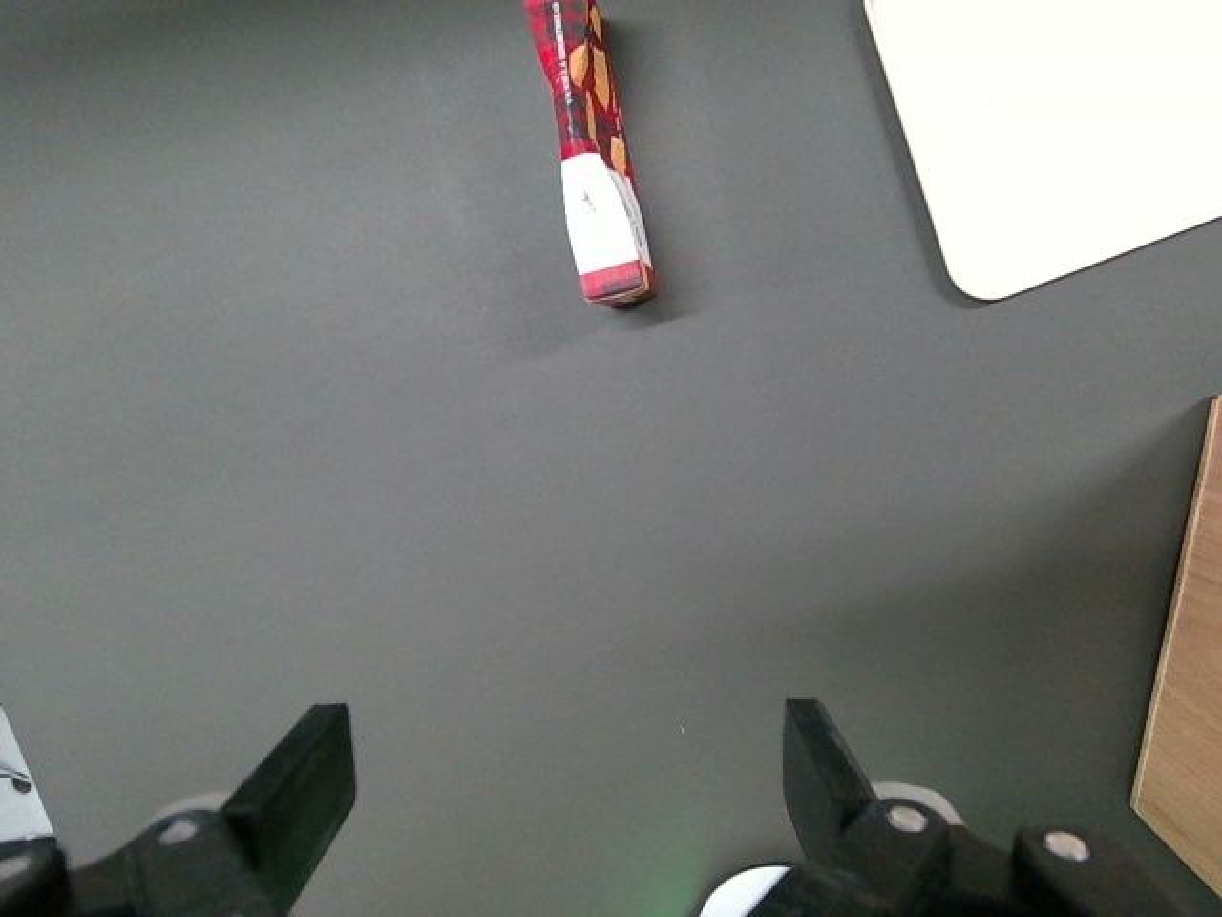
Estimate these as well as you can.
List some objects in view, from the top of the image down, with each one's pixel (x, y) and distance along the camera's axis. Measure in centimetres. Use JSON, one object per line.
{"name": "white board", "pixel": [1049, 140], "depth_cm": 54.6}
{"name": "red snack package", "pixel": [611, 256], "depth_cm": 48.5}

